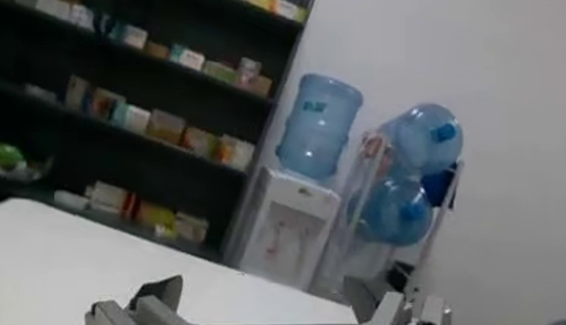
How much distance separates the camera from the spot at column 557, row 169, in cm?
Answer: 227.2 centimeters
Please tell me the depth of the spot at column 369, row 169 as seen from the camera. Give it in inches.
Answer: 73.1 inches
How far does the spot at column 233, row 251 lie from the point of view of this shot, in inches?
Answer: 70.0 inches
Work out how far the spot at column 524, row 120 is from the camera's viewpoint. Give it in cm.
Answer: 222.0 centimeters
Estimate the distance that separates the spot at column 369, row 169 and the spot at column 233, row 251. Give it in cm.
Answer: 66.4 centimeters
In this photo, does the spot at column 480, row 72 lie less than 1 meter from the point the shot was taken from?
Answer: No
